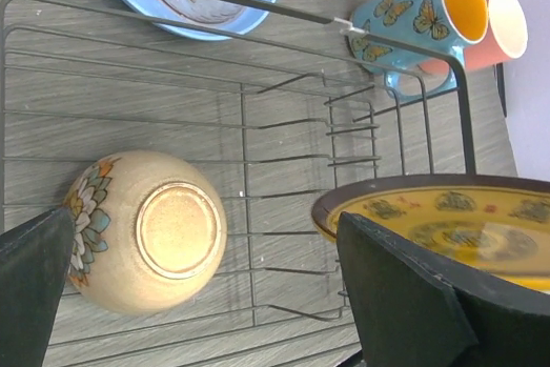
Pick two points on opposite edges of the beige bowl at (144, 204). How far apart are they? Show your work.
Physical span ≈ 10.1 cm
Edges: (141, 150), (152, 312)
Span in pixels = √((152 - 141)² + (312 - 150)²) = 162 px
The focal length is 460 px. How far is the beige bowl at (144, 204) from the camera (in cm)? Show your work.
Distance from the camera = focal length · physical span / span in pixels = 460 · 10.1 / 162 = 28.7 cm
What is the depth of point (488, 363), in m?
0.068
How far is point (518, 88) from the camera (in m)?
0.706
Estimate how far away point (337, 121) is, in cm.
48.7
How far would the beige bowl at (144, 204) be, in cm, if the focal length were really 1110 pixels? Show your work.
Distance from the camera = focal length · physical span / span in pixels = 1110 · 10.1 / 162 = 69.2 cm
